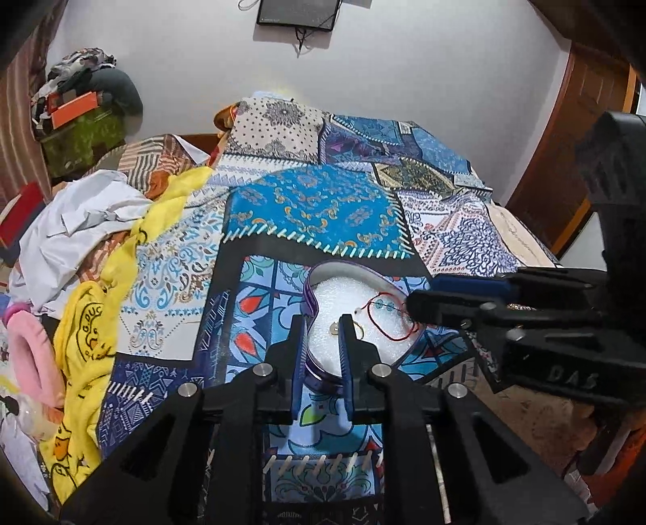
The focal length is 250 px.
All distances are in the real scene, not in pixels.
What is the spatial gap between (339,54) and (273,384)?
1.509 metres

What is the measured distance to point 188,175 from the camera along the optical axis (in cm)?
44.7

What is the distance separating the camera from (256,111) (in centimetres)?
51.4

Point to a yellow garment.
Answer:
[93,323]

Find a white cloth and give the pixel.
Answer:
(81, 226)

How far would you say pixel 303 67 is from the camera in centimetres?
105.9

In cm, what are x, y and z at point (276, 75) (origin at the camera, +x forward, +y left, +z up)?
(107.4, 26.1, 102.2)

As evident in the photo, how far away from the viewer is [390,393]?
6.6cm

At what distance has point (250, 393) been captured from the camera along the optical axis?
0.218 ft

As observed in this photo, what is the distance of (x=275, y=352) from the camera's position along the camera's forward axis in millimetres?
92

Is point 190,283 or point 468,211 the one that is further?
point 468,211

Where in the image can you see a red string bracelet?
(382, 306)

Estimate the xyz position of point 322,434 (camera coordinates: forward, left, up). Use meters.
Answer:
(0.128, 0.001, -0.109)

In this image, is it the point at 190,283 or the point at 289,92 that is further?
the point at 289,92

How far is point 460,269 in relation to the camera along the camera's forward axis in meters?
0.229

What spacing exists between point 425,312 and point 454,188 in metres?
0.535

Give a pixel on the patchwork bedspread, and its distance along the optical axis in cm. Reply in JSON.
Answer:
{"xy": [315, 210], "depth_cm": 29.8}

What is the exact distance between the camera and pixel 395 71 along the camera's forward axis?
110.1cm

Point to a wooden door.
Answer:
(565, 141)

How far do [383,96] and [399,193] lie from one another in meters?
1.262

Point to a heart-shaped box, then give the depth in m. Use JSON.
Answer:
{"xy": [343, 295], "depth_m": 0.195}

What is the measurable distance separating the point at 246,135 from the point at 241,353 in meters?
0.511

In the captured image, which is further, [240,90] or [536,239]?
[240,90]
